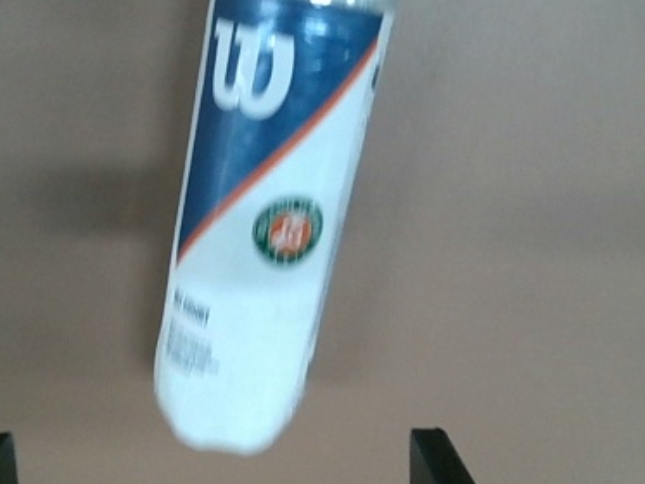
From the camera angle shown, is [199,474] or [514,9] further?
[199,474]

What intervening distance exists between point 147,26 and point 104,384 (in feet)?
0.648

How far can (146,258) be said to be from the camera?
13.33 inches

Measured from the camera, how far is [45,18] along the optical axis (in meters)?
0.286

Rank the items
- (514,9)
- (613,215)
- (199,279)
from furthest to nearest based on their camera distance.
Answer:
(613,215), (514,9), (199,279)

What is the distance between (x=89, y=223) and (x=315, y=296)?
0.409 ft

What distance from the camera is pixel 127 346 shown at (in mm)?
359

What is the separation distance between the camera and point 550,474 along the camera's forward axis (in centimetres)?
41.4

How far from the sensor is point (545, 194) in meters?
0.341

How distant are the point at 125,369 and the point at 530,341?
0.722ft

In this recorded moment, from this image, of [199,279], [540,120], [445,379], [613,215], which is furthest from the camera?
[445,379]

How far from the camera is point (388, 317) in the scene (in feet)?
1.191

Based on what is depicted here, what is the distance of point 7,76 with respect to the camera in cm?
29.5

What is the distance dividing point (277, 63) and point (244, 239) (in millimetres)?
70

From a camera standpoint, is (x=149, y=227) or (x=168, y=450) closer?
(x=149, y=227)

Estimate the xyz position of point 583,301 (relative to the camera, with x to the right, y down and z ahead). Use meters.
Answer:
(0.136, 0.031, 0.367)

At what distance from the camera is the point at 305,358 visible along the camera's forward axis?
12.11 inches

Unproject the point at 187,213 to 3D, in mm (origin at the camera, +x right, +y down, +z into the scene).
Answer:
(-56, -12, 274)

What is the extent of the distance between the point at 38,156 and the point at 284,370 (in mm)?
156

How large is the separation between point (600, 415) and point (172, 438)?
244mm

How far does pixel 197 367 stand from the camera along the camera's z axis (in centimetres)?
29.2

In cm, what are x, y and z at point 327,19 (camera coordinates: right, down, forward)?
(0.2, -7.9, 23.4)

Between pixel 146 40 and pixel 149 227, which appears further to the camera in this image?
pixel 149 227
